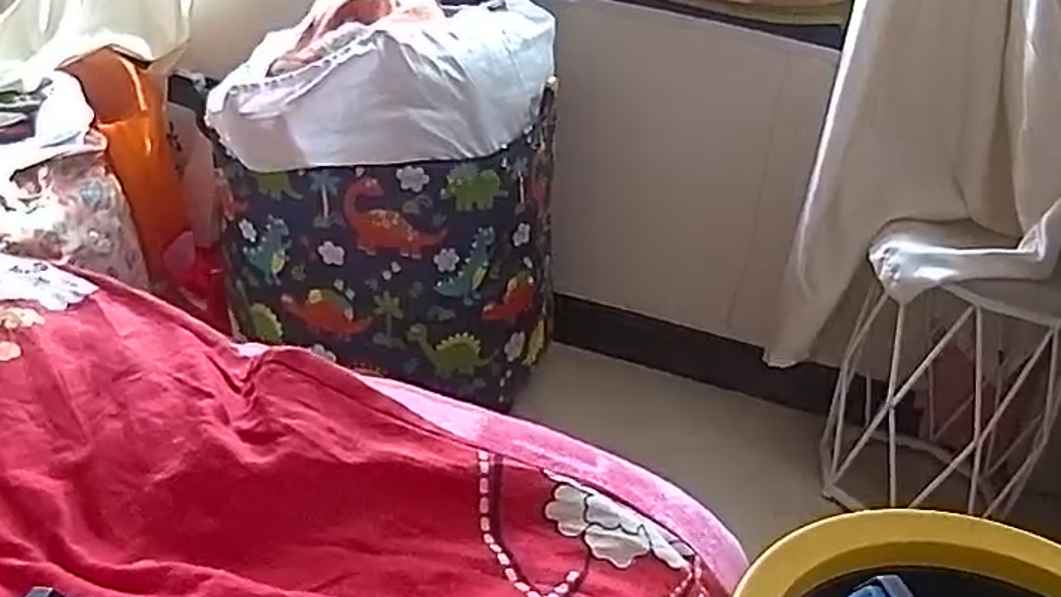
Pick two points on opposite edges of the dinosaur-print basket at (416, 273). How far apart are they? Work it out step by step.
True size ≈ 53.5 cm
Opposite edges: (226, 272), (549, 244)
Apparent size = sqrt((549 - 226)^2 + (272 - 244)^2) = 324 px
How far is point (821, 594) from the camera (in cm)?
39.4
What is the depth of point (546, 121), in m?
1.424
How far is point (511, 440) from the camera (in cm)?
49.6
